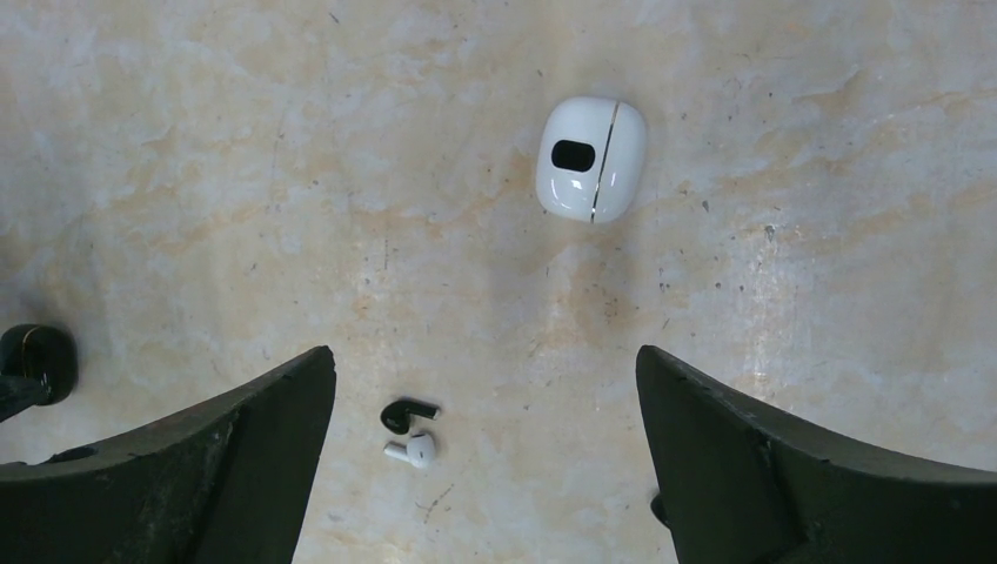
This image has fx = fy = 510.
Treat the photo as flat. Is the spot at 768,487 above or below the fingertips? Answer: Below.
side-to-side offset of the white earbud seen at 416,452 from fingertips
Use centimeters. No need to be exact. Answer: Left: 4 cm.
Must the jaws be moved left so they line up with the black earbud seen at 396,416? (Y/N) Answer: Y.
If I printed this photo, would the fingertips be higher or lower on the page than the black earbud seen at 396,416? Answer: Higher.
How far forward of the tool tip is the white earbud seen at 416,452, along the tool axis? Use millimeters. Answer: 27 mm.
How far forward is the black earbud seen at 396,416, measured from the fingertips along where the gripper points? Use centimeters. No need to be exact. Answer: 4 cm.
